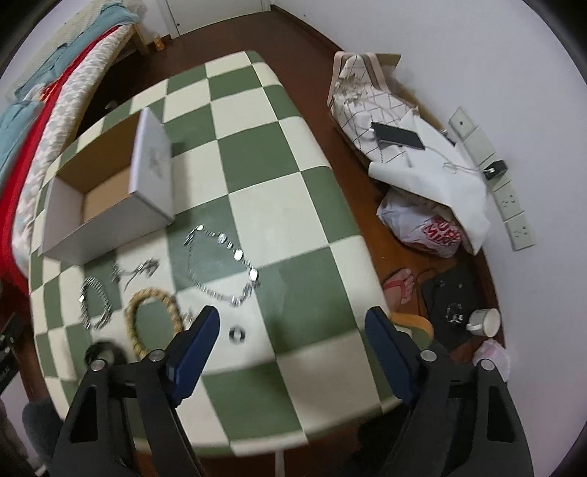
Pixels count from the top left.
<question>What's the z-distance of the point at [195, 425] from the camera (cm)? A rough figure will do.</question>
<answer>~16 centimetres</answer>
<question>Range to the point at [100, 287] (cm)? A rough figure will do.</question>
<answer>~19 centimetres</answer>
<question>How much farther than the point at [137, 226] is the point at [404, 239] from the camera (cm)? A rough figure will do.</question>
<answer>~39 centimetres</answer>
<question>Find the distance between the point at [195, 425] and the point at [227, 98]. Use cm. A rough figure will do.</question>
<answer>~39 centimetres</answer>
